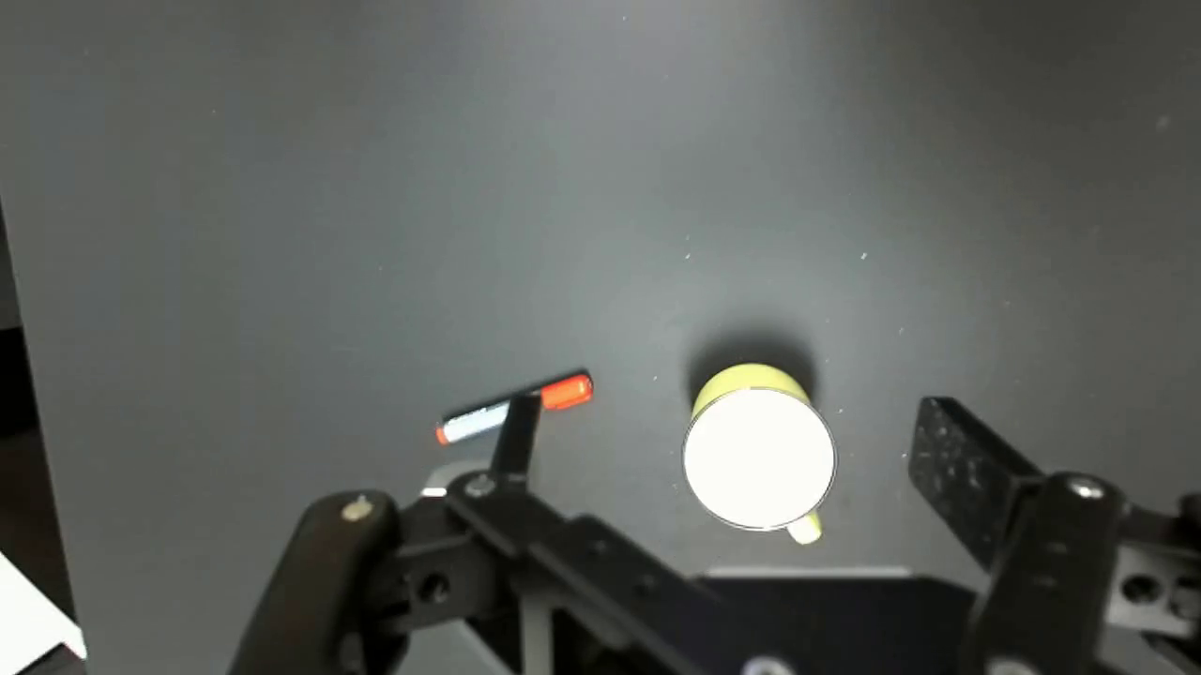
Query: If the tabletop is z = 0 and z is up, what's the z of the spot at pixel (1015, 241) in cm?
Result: 0.0
